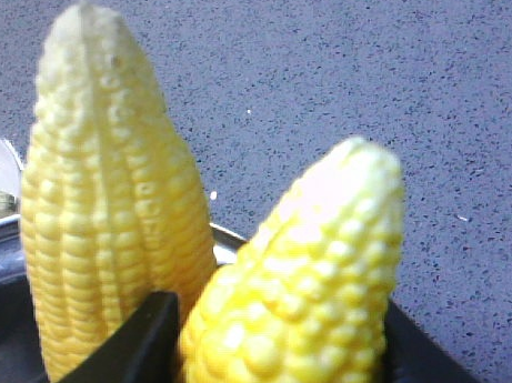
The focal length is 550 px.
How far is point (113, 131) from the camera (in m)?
0.10
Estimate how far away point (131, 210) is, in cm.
10.4
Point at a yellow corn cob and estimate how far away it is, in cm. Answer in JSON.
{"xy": [117, 230], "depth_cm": 10.3}
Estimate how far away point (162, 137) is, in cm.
10.8
